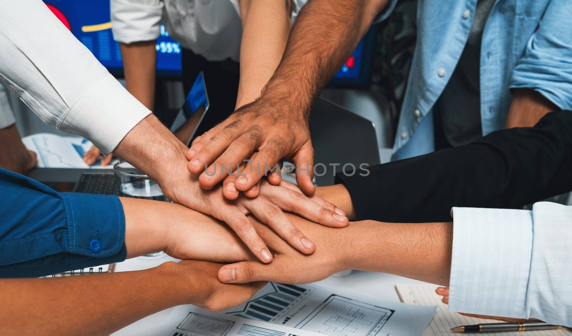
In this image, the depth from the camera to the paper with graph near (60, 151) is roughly 45 in.
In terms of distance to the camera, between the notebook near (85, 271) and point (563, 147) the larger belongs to point (563, 147).
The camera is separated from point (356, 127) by 40 in.
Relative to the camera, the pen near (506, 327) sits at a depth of 26 in.
